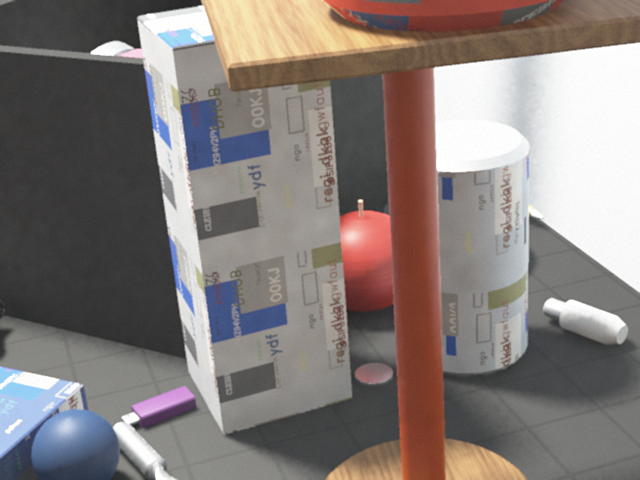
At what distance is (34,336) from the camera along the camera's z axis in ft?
2.114

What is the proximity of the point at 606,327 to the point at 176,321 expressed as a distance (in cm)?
23.3

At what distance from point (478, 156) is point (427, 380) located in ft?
0.442

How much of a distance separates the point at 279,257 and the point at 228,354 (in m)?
0.054

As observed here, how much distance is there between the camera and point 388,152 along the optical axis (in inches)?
15.70

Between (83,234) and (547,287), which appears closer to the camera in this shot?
(83,234)

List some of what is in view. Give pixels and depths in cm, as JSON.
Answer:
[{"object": "plug", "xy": [161, 407], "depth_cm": 55.2}, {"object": "can", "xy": [482, 245], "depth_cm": 53.4}]

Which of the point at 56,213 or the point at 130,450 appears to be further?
the point at 56,213

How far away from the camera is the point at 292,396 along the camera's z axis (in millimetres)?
545

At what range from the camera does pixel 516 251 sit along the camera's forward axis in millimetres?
546

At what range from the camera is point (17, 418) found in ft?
1.698

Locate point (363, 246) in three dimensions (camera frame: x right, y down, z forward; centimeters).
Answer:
(2.4, 0.4, 61.1)

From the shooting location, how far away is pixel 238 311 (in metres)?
0.515

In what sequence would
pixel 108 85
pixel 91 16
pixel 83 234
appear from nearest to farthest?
pixel 108 85 < pixel 83 234 < pixel 91 16

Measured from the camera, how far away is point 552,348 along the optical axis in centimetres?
59.1

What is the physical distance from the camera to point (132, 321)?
2.024ft

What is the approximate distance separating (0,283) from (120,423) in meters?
0.170

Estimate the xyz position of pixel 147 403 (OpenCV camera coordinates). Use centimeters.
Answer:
(-8.8, 8.4, 55.7)
